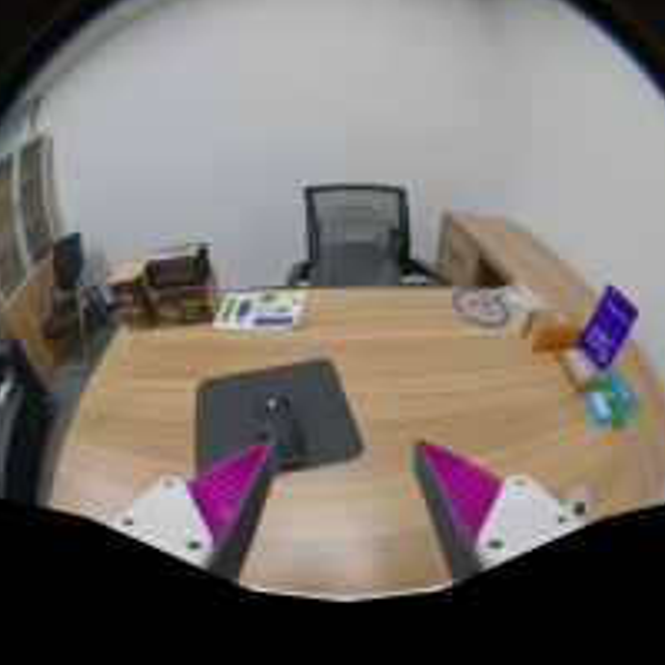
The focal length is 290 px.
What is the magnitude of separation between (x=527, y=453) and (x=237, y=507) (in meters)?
0.470

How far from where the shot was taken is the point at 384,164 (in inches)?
58.11

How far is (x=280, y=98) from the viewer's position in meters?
1.189

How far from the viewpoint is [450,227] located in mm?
1274

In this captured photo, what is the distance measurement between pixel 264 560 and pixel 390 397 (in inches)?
12.94

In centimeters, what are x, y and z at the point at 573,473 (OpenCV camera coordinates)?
(41.3, 24.4, 31.8)

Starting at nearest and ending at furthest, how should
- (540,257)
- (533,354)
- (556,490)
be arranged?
(556,490), (533,354), (540,257)

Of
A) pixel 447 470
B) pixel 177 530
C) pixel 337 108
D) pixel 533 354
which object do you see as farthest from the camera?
pixel 337 108

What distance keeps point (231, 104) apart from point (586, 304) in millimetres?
1953

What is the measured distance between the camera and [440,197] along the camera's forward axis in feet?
5.238

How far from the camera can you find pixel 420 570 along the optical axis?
10.14 inches

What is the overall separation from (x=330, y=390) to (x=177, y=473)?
0.958ft

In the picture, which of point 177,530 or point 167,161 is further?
point 167,161

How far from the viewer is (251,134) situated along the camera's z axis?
1324 millimetres

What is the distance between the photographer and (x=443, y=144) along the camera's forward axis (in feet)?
4.499

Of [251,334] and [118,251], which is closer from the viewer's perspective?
[251,334]

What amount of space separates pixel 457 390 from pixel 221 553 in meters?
0.490

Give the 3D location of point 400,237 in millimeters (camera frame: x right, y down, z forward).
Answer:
(263, -372, 1075)

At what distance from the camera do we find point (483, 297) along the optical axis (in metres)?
0.704

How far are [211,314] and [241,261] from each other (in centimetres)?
133.6

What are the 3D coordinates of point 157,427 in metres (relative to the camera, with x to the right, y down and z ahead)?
(-0.305, 0.161, 0.419)

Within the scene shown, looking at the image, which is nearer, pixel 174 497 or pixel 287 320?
pixel 174 497

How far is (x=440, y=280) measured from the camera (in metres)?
1.043
